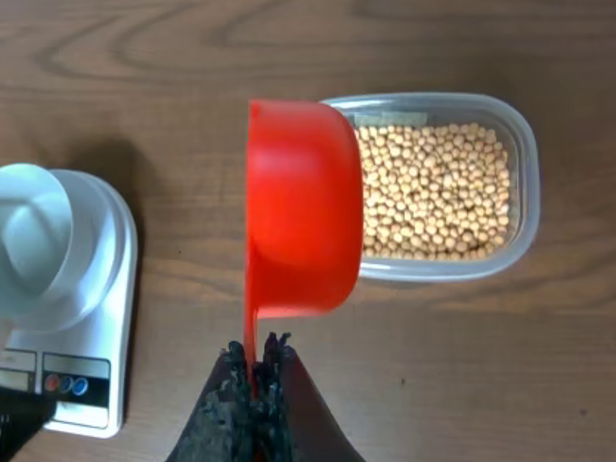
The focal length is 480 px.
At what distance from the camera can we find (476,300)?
362mm

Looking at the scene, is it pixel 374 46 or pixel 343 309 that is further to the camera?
pixel 374 46

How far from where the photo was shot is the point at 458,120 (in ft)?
1.085

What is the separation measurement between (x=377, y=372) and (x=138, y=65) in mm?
354

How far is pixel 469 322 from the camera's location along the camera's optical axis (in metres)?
0.360

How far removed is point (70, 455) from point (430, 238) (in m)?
0.339

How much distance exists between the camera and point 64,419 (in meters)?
0.377

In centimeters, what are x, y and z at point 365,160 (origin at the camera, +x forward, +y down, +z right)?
(33.7, -4.9, 3.8)

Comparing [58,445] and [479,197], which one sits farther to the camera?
[58,445]

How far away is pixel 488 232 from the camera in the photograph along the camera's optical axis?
0.319 meters

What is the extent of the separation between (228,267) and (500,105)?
0.229 metres

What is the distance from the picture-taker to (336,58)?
417mm

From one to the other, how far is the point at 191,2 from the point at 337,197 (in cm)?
43.3

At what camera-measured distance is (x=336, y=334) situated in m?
0.371

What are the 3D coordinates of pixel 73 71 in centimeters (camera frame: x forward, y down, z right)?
(46.3, -16.5, -24.2)

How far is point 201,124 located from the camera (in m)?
0.426

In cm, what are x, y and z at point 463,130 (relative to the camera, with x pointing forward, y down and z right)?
(33.3, -6.7, 10.2)

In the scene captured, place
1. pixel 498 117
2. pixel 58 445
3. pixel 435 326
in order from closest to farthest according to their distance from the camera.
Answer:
pixel 498 117 → pixel 435 326 → pixel 58 445

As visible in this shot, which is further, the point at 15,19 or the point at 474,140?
the point at 15,19

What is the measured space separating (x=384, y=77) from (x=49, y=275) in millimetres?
325

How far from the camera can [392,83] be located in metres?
0.404

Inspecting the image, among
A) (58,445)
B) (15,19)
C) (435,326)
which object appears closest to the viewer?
(435,326)

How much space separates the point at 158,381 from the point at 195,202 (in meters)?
0.153
